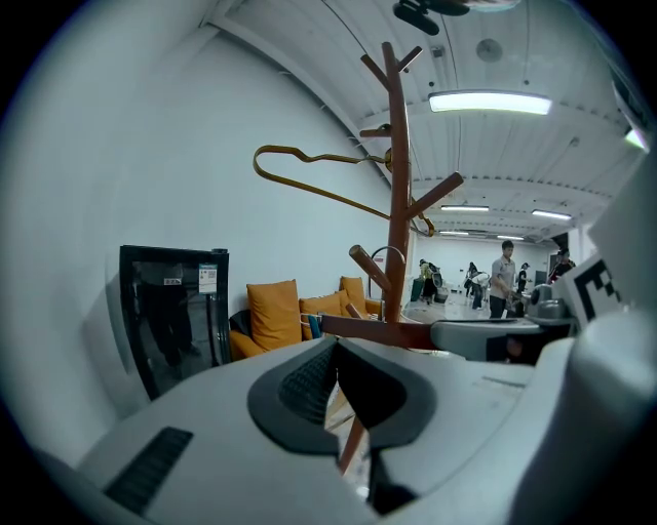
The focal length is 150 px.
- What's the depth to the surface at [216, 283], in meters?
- Close to 0.503 meters.
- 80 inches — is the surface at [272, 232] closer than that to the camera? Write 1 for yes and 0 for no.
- 1
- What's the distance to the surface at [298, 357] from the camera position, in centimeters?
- 7.6 centimeters, roughly.
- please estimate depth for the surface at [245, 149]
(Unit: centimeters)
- 84.3 centimeters or so.
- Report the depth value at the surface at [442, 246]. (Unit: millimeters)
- 5076 millimeters.
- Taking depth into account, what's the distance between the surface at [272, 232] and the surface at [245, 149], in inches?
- 24.6 inches or so.
